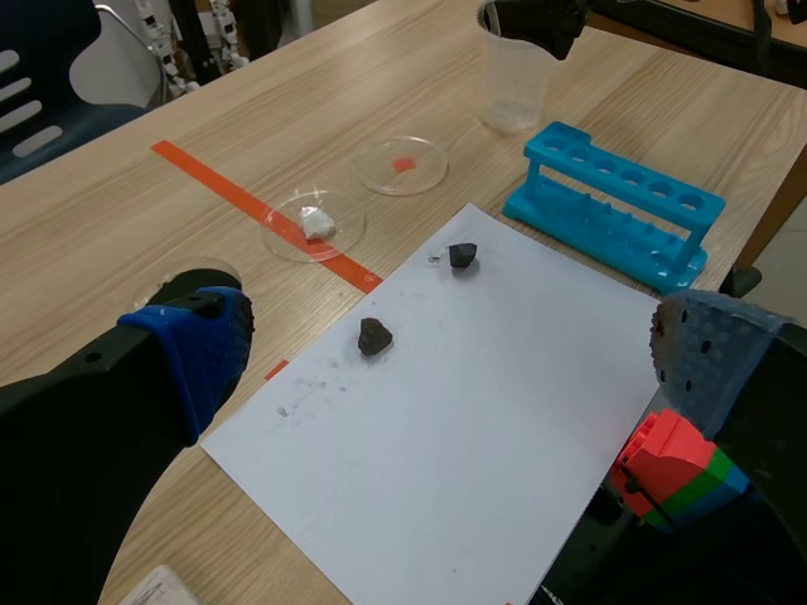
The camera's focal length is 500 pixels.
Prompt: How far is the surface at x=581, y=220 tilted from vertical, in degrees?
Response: 87

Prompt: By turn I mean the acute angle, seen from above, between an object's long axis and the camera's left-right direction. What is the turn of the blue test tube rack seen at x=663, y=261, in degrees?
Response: 41

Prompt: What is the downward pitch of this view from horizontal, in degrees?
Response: 51

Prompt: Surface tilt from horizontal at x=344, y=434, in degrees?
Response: 1

